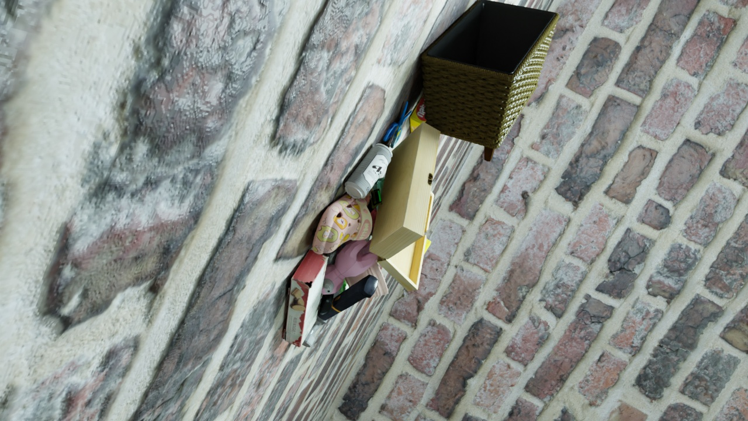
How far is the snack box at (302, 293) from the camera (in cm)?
104.4
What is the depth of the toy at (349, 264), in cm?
111.4
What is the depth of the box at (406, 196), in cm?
107.2
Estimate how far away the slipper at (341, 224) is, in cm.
97.3
